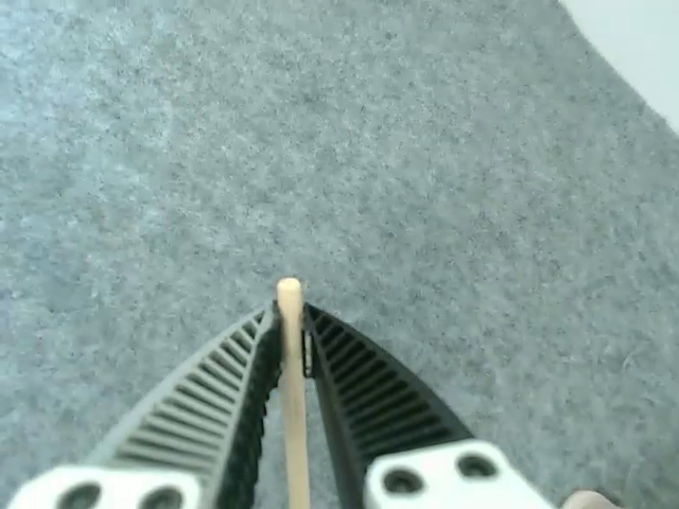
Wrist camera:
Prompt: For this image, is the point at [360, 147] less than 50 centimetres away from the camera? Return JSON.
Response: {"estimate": true}

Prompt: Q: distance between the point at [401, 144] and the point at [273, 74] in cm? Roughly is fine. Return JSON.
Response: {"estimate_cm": 7}

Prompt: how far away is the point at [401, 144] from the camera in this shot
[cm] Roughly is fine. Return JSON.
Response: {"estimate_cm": 25}

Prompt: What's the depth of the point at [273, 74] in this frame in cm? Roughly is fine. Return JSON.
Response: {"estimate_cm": 24}

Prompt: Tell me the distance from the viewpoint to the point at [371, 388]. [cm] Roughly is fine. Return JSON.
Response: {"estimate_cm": 10}

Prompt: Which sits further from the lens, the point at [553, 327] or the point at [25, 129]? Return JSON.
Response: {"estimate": "point at [553, 327]"}

